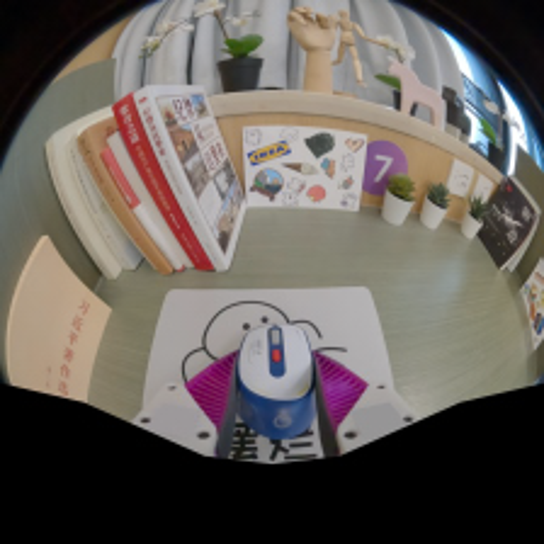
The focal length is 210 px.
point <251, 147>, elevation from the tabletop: 110 millimetres
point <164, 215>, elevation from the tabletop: 91 millimetres
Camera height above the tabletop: 208 millimetres
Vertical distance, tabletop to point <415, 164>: 113 millimetres
